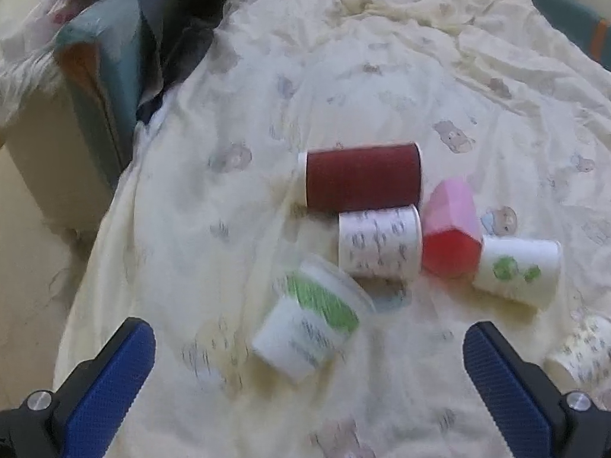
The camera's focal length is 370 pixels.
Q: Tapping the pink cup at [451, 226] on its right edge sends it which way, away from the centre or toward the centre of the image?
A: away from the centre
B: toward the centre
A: B: toward the centre
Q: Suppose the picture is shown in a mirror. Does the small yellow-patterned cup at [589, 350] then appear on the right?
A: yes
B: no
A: B: no
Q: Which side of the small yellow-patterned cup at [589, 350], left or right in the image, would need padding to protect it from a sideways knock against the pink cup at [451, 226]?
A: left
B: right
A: A: left
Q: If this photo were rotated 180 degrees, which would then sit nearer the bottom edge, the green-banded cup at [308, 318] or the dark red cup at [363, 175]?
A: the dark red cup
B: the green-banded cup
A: A: the dark red cup
